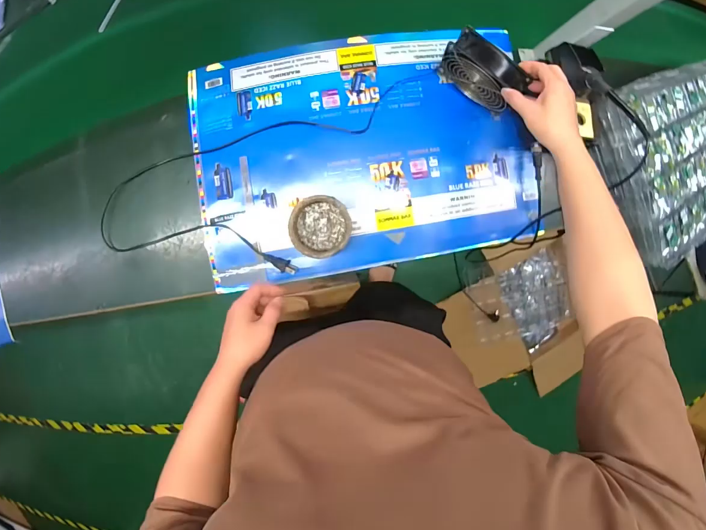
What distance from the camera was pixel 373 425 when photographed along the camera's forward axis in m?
0.274

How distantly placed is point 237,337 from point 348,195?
27.1 cm

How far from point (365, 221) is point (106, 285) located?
1.626ft

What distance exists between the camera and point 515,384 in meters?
1.319

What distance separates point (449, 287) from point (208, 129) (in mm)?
938

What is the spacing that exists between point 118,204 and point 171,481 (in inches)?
17.83

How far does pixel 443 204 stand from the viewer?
56.7cm

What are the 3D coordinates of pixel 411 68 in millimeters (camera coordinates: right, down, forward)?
(88, -317, 532)

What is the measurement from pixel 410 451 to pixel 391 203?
397mm

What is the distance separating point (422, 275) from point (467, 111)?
73.1cm

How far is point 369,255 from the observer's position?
0.571 meters

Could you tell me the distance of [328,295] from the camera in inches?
42.67

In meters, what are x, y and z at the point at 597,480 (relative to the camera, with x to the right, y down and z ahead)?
(0.151, 0.144, 0.170)

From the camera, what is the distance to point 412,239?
57.9 centimetres

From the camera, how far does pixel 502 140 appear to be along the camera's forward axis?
0.560 metres

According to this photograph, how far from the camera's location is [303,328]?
0.480 meters

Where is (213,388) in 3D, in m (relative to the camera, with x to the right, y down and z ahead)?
(-0.164, 0.142, 0.391)

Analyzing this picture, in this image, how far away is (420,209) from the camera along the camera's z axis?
1.856 feet
